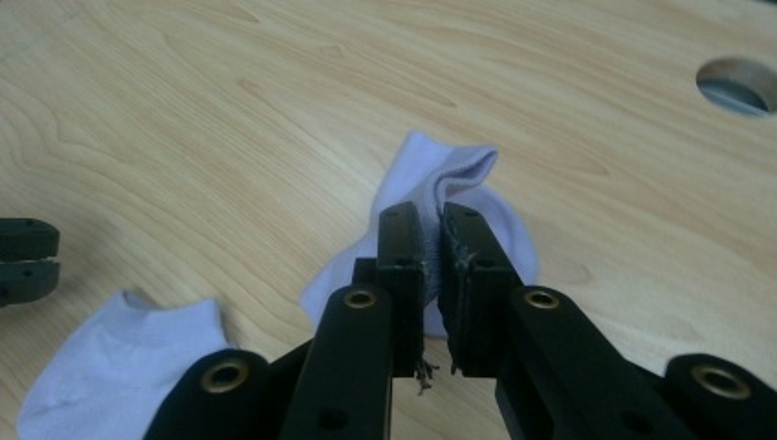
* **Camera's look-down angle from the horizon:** 62°
